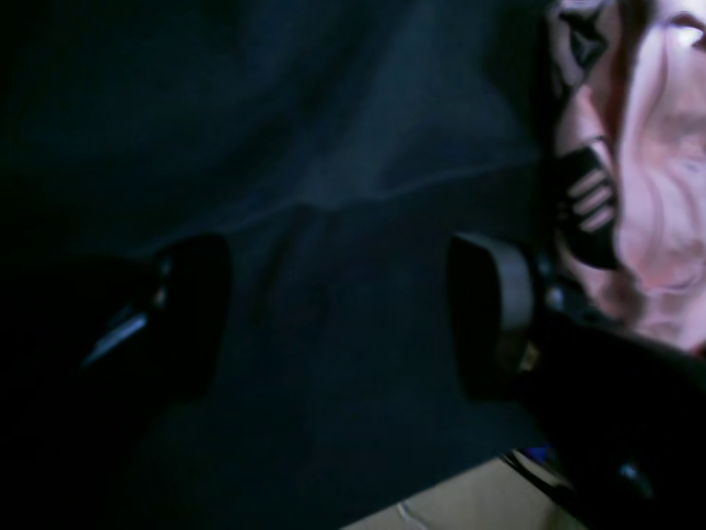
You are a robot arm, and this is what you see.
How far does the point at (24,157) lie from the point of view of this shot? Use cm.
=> 14.4
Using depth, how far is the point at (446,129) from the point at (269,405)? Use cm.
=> 15.7
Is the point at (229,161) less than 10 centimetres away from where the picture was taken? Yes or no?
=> no
